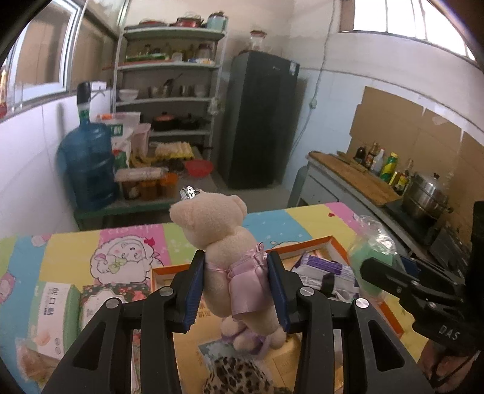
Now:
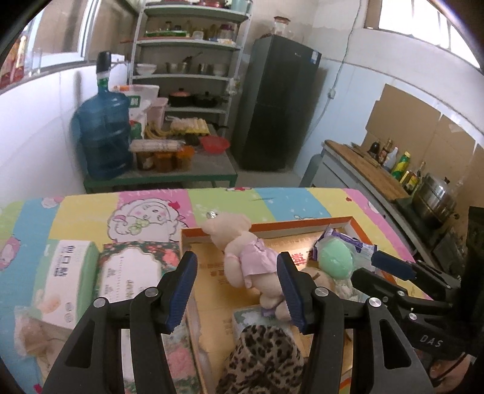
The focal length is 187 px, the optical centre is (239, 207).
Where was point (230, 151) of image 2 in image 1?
[217, 172]
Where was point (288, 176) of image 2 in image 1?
[277, 191]
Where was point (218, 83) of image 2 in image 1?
[200, 104]
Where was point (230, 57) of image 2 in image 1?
[209, 76]
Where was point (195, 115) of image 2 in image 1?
[179, 138]
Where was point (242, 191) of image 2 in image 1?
hidden
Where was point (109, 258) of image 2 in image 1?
[88, 299]
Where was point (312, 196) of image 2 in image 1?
[290, 217]
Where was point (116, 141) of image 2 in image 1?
[101, 172]
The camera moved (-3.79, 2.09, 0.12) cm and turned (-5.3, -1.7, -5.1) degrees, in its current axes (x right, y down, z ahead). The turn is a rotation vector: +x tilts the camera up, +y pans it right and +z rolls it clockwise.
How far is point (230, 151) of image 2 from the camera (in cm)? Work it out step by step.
In image 1: (217, 172)
Lens distortion: small
Without the rotation = (217, 172) rotated by (5.3, 1.7, 5.1) degrees = (226, 152)
Parallax in x = 226 - 230 = -4 px, too small to triangulate
Depth by eye ≈ 220.7 cm
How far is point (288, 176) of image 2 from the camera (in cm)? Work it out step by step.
In image 1: (277, 191)
Lens distortion: small
Without the rotation = (277, 191) rotated by (5.3, 1.7, 5.1) degrees = (285, 177)
Parallax in x = 285 - 288 = -3 px, too small to triangulate
Depth by eye ≈ 214.9 cm
